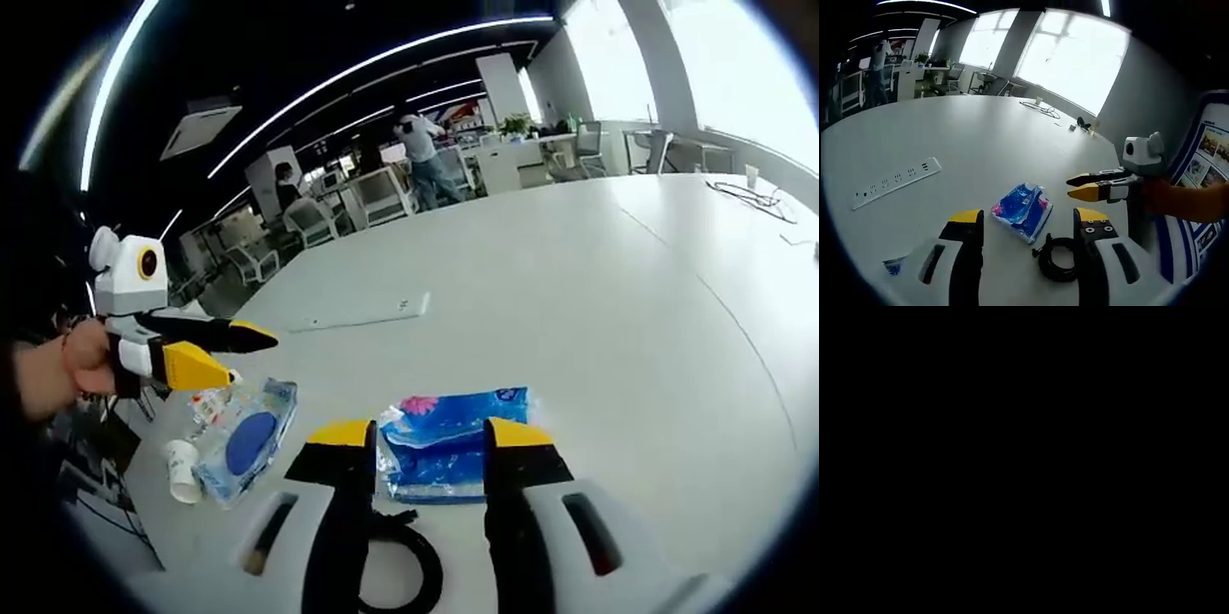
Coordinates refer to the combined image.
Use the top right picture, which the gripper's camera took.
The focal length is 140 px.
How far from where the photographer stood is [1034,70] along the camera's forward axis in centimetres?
218.9

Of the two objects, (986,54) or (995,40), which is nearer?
(995,40)

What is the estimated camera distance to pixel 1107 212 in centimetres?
37.7

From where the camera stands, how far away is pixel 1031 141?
1.978 feet

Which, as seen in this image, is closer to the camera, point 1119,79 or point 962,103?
point 962,103

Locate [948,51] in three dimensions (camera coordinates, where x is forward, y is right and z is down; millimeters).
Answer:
(3193, -2922, -3645)

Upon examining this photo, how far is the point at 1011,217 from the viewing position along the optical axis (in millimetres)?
243

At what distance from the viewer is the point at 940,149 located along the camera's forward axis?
1.108 ft

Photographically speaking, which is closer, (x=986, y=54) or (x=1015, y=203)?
(x=1015, y=203)

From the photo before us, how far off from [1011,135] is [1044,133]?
234 mm

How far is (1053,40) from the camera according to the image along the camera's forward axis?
179.4cm

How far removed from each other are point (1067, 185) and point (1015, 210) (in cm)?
22.8

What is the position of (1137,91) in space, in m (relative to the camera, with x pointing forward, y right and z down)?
(1.324, 1.578, -0.871)

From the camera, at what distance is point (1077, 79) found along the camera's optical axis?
1.862 metres

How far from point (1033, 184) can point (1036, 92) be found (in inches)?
87.60

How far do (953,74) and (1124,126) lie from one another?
3.327 m

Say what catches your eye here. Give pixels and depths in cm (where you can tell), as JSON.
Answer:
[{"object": "white power strip", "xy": [897, 182]}, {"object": "coiled black cable", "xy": [1058, 258]}, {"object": "white table", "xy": [980, 140], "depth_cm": 45.8}, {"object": "blue printed packet", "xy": [1021, 210], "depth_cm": 26.3}, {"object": "poster stand", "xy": [1209, 153]}]

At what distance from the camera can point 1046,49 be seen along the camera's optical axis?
1.918m
